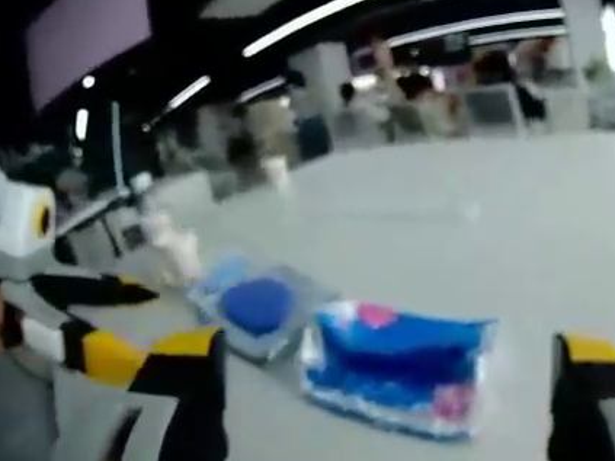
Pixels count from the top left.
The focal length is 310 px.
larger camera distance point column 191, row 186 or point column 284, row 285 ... point column 191, row 186
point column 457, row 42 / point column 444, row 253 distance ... 3.27 meters
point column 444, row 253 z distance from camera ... 0.33 meters
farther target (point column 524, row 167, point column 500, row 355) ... point column 524, row 167
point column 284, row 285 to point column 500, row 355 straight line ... 0.24 meters
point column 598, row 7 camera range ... 2.17 meters
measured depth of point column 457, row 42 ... 2.53 meters
